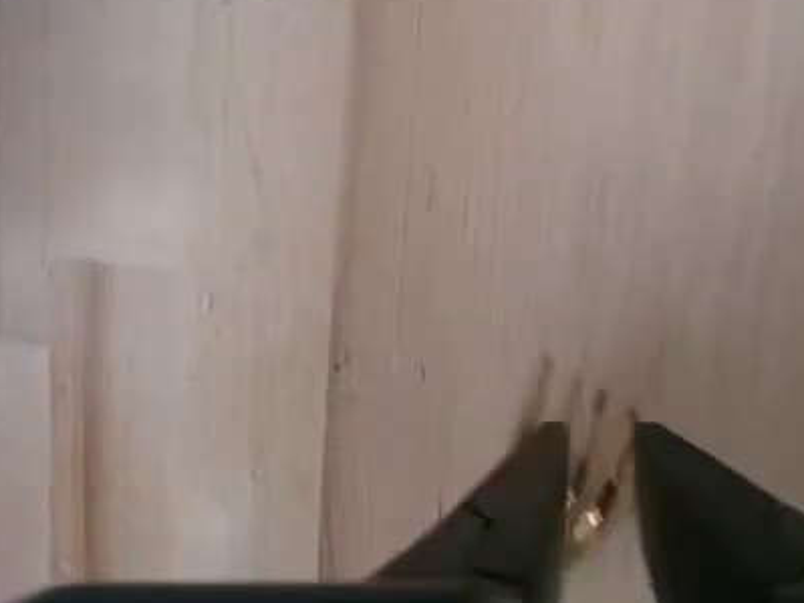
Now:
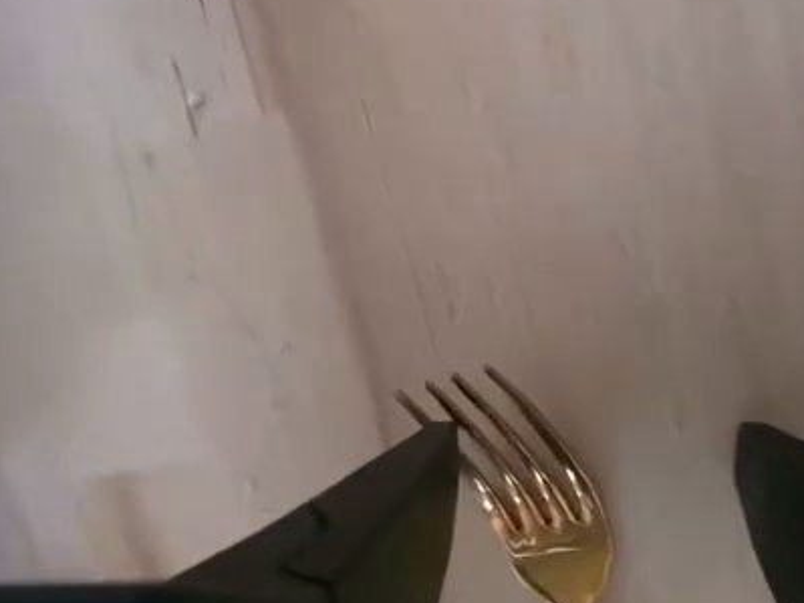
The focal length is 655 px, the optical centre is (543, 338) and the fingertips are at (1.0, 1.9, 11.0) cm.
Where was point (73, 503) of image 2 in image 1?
[48, 268]
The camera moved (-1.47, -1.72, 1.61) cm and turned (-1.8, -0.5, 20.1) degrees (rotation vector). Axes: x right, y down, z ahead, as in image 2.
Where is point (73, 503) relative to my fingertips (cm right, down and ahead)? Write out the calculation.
Match in image 1: (48, 268)
Lens distortion: small
With the camera's turn undone = (48, 268) rotated by (1.8, 0.5, -20.1) degrees = (59, 421)
Shift in y = 421 - 503 = -82 px
Pixels from centre = 421 - 338 = 83 px
Depth = (focal length * move down - pixels from centre * move ahead) / shift = (655 * (-1.72) - 83 * 1.61) / (-82) = (-1126.6 - 133.63) / (-82) = -1260.23 / (-82) = 15.4 cm
Right of the camera ~ -11.2 cm
Down from the camera ~ 3.9 cm
From the fingertips = (right, down, depth) - fingertips = (-11.2, 3.9, 15.4) - (1.0, 1.9, 11.0) = (-12.2, 2.0, 4.4) cm
Between the fingers? no
